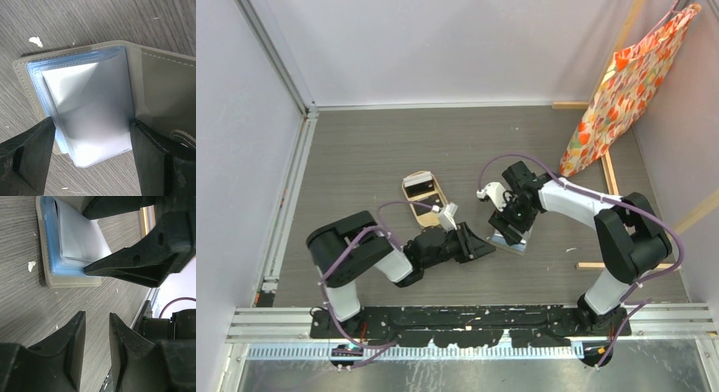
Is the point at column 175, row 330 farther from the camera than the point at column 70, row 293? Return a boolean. true
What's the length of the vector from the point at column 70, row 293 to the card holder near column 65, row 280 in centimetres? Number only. 2.2
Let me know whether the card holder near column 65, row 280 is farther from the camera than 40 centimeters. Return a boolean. false
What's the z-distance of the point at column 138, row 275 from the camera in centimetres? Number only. 16.9
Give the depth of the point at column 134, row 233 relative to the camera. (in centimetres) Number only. 40.7
